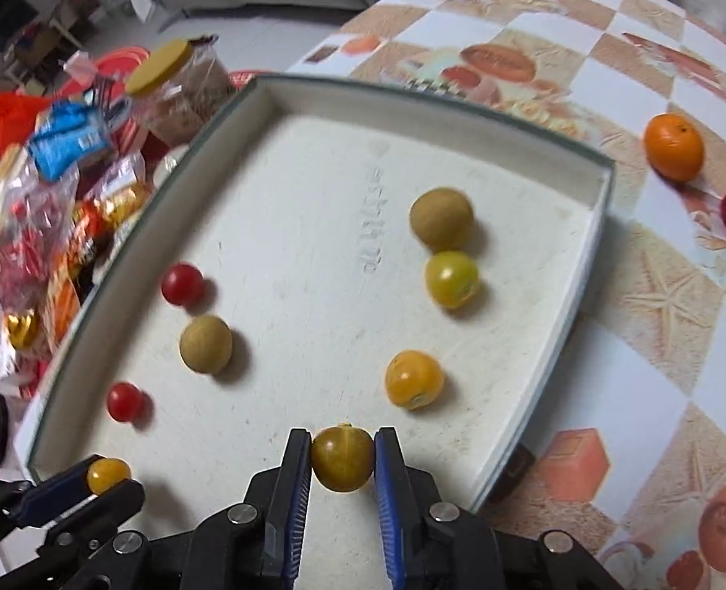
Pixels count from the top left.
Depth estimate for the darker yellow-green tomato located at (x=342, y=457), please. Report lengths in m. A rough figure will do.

0.11 meters.

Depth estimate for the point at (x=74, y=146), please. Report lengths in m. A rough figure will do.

0.43 meters.

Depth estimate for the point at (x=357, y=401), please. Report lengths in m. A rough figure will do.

0.15 meters.

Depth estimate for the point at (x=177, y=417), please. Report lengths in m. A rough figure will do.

0.17 meters.

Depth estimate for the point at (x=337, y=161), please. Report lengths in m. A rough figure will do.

0.20 meters.

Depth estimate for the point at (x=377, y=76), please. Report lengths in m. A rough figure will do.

0.23 meters.

